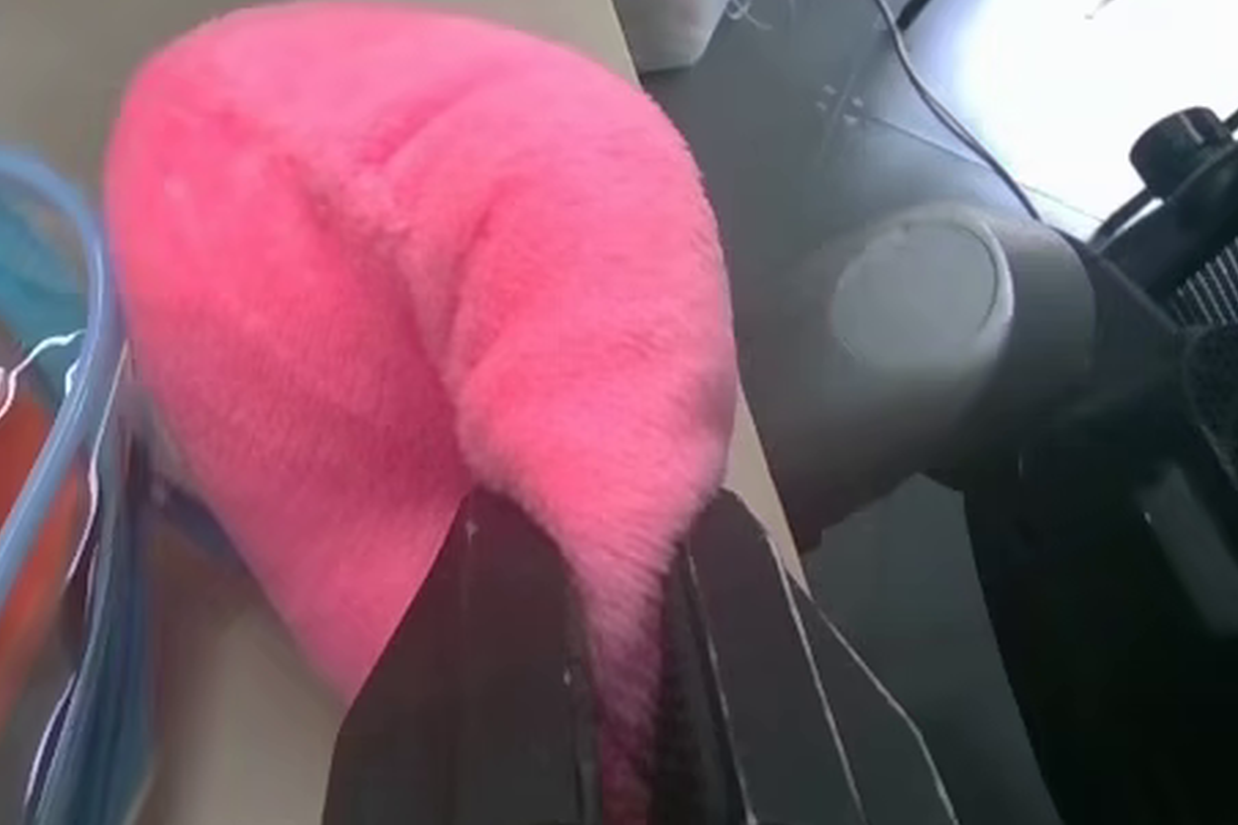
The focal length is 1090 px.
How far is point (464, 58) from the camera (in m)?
0.096
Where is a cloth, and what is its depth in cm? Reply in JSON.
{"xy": [414, 239], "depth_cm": 8.5}
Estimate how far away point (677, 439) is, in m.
0.075
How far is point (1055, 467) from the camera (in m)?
0.335
